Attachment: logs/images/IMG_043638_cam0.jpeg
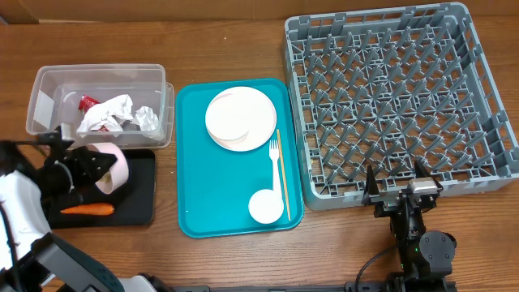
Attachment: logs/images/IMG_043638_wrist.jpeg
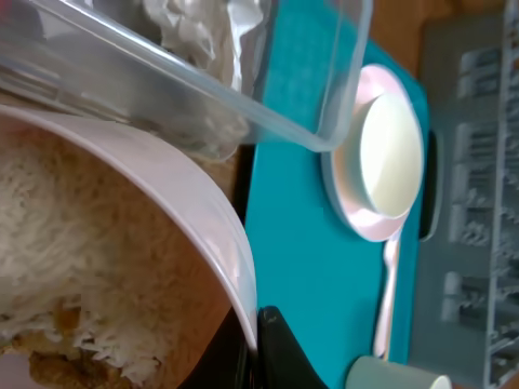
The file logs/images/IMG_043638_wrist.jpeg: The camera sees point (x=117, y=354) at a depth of 0.12 m.
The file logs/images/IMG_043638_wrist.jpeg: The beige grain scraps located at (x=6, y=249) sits 0.11 m from the camera.
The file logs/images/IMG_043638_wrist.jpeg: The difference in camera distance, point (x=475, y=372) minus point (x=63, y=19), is 0.30 m.
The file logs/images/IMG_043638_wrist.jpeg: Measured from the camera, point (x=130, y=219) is 0.12 m away.
